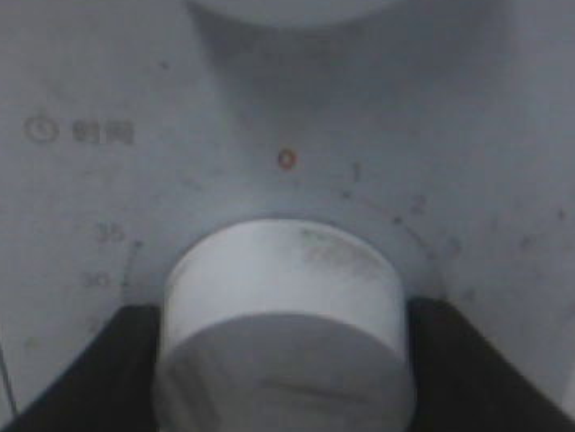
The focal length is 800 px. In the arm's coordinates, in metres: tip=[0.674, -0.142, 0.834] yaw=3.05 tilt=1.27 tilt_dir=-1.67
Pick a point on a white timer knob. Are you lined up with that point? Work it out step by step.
White timer knob: pixel (289, 344)
Going straight down, the gripper lands at: (279, 359)
Gap right in the picture ≈ 0.000 m
Gap up in the picture ≈ -0.010 m
Picture right, in the arm's axes = (cos(yaw), sin(yaw)) = (cos(3.05), sin(3.05)) = (-0.996, 0.091)
Picture up, in the arm's axes = (-sin(yaw), cos(yaw)) = (-0.091, -0.996)
Move = gap right × picture right + gap up × picture up = 0.000 × (-0.996, 0.091) + (-0.010) × (-0.091, -0.996) = (0.001, 0.010) m
Target = tip + move = (0.674, -0.142) + (0.001, 0.010) = (0.675, -0.132) m
Distance to move = √(0.001² + 0.010²) = 0.010 m
Lined up (within 0.02 m)? 0.010 < 0.02, so yes
